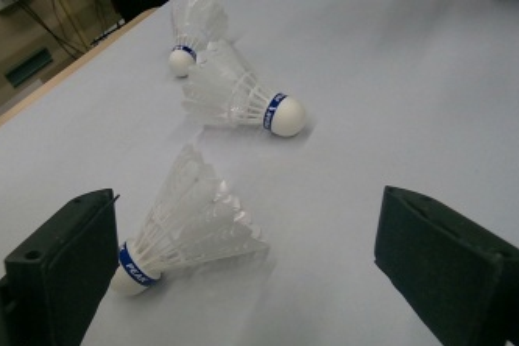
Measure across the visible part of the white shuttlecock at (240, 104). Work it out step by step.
Actual span ≈ 7.2 cm
Edges: (194, 66), (274, 133)
Apparent span = sqrt((274 - 194)^2 + (133 - 66)^2) = 104 px
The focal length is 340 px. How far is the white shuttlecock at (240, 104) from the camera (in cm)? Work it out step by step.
Depth = focal length * actual span / apparent span = 340 * 7.2 / 104 = 23.5 cm
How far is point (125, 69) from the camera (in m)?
0.402
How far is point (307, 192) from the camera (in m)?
0.193
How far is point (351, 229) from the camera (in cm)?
16.8
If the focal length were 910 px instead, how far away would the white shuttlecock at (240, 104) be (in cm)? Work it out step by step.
Depth = focal length * actual span / apparent span = 910 * 7.2 / 104 = 63.0 cm
